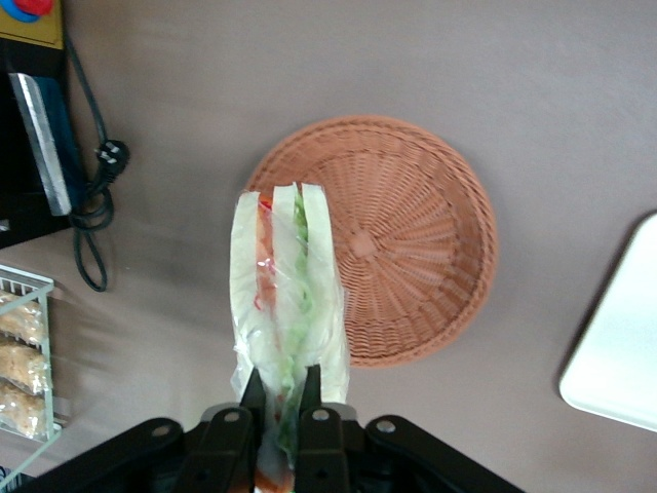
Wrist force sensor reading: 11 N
Question: What's the depth to the wrapped sandwich at [285, 298] (centimetres)?
Answer: approximately 16.6 centimetres

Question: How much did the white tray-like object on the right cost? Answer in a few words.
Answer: Can't tell from the photo.

Question: How far from the wrapped sandwich at [285, 298] is the point at [319, 403] (centimetres)?
Answer: approximately 5.0 centimetres

Question: distance camera the point at [358, 311]
Measure in centimetres.
Answer: approximately 51.3 centimetres

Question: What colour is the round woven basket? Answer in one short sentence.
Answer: The round woven basket is orange-brown.

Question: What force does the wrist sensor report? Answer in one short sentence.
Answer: The wrist sensor reports a force of 11 N.

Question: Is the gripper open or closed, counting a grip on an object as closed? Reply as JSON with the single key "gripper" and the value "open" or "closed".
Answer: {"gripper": "closed"}

